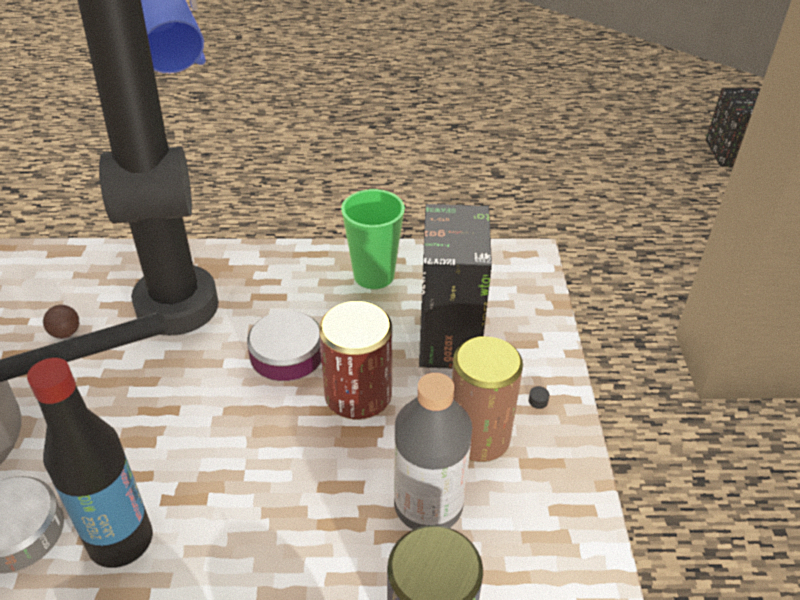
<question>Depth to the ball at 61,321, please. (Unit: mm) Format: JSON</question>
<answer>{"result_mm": 909}</answer>
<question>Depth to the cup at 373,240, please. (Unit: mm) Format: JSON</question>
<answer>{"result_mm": 938}</answer>
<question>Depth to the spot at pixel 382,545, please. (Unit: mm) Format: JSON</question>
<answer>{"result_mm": 744}</answer>
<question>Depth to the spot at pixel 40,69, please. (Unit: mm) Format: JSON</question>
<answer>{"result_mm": 3251}</answer>
